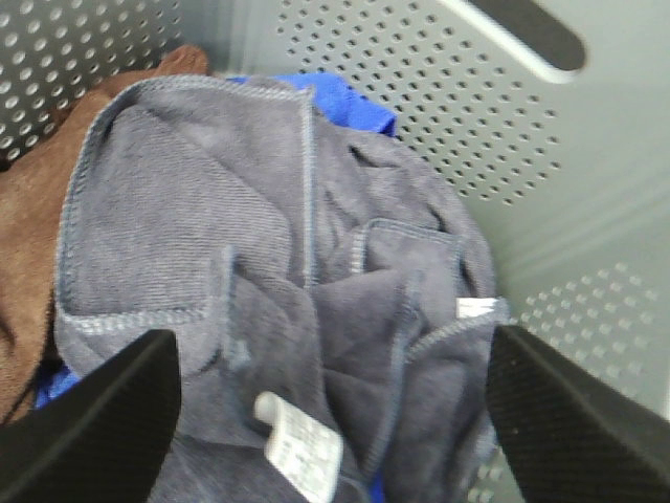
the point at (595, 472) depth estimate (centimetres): 7.7
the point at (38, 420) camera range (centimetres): 7.5
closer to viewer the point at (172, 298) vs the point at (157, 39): point at (172, 298)
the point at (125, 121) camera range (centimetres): 21.3
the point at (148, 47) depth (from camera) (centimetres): 26.6
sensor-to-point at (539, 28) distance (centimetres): 22.8
